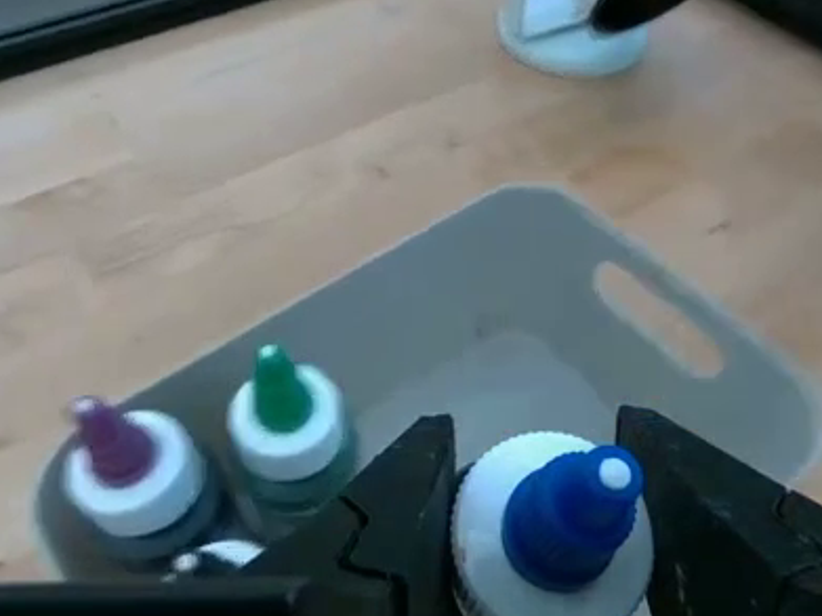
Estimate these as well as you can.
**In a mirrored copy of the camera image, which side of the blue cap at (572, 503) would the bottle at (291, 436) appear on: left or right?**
right

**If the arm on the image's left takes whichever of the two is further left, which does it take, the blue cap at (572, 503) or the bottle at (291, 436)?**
the bottle

